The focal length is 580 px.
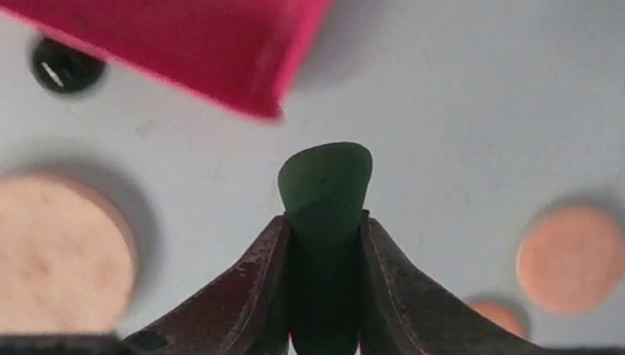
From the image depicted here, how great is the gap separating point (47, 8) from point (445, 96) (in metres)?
0.18

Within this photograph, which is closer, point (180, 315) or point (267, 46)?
point (180, 315)

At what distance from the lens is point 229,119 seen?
10.67 inches

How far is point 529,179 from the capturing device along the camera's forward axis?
289mm

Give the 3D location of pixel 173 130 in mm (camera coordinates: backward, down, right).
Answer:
(-271, -22, -65)

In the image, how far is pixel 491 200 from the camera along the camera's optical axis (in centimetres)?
29.0

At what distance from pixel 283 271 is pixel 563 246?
22.0 cm

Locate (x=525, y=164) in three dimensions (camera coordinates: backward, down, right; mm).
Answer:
(-286, -7, 108)

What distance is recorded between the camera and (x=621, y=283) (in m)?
0.31

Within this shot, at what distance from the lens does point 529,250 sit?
292mm

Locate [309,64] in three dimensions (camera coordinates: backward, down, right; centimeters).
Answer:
(-26.6, -5.2, -0.1)

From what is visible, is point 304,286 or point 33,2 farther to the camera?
point 33,2

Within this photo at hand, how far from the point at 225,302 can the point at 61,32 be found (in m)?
0.17

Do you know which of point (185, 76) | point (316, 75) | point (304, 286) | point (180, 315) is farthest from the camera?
point (316, 75)

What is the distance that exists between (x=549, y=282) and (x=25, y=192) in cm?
25.9

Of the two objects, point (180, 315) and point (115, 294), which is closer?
point (180, 315)

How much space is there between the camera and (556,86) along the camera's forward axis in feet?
0.90

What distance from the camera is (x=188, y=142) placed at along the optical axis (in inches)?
10.75

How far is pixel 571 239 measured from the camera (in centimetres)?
28.8

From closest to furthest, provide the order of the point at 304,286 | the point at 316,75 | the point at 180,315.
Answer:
the point at 180,315, the point at 304,286, the point at 316,75

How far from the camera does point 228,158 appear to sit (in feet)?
0.91

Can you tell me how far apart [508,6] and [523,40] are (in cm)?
1.8

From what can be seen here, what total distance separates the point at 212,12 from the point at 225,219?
99 millimetres
